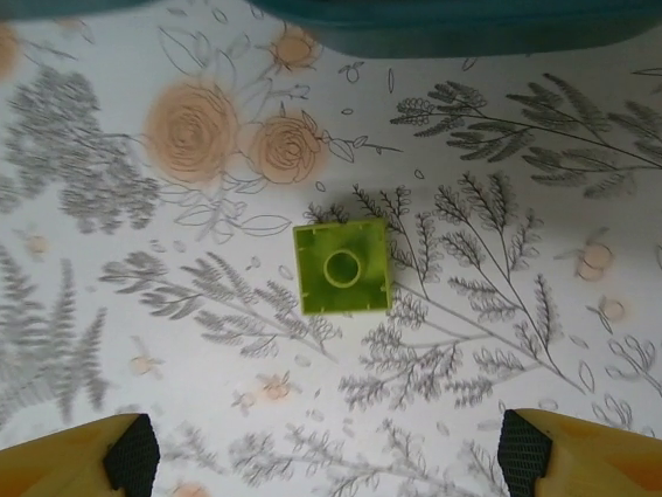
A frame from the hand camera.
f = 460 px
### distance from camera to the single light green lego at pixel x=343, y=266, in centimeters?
15.9 cm

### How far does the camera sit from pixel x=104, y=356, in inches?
8.0 in

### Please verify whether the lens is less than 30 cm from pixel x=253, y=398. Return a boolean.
True

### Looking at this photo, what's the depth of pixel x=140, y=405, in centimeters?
20.2 cm

